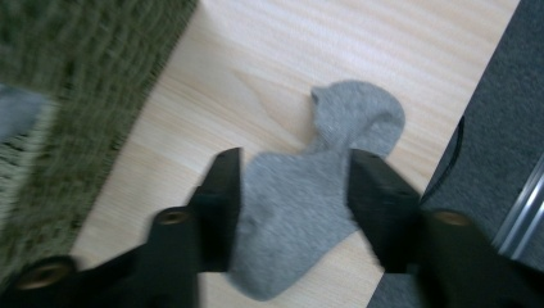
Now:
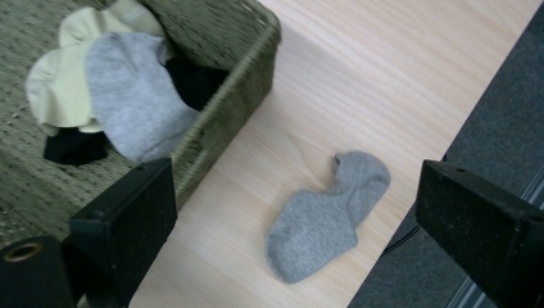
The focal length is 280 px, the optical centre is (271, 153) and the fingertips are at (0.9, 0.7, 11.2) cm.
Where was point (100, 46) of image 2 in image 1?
out of view
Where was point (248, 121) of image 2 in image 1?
[170, 60]
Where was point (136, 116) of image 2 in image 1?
out of view
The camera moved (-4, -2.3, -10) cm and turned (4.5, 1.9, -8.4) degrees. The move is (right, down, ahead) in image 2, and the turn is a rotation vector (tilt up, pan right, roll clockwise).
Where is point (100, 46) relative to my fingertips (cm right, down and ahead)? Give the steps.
Same point in image 1: out of view, so can't triangulate
Estimated depth ≈ 23.2 cm
Right of the camera ≈ -14.3 cm
Down from the camera ≈ -9.0 cm
From the fingertips = (right, down, depth) - fingertips = (-14.3, -9.0, 23.2) - (0.9, 0.7, 11.2) = (-15.2, -9.7, 12.0) cm
Between the fingers? no
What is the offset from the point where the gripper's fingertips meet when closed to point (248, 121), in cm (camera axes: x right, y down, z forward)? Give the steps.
Same point in image 1: (170, 60)
Lens distortion: small
Without the rotation = (170, 60) rotated by (-4.5, -1.9, 8.4) degrees = (175, 69)
Shift in x = 175 - 248 = -73 px
Pixels from centre = 175 - 271 = -96 px
Depth = (focal length * move right - pixels from centre * move ahead) / shift = (280 * (-4) - (-96) * (-10)) / (-73) = (-1120 - 960) / (-73) = -2080 / (-73) = 28.5 cm
Right of the camera = (x - centre x) * depth / focal length = (248 - 271) * 28.5 / 280 = -2.3 cm
Down from the camera = (y - centre y) * depth / focal length = (121 - 153) * 28.5 / 280 = -3.3 cm
From the fingertips = (right, down, depth) - fingertips = (-2.3, -3.3, 28.5) - (0.9, 0.7, 11.2) = (-3.2, -4.0, 17.3) cm
Between the fingers? no
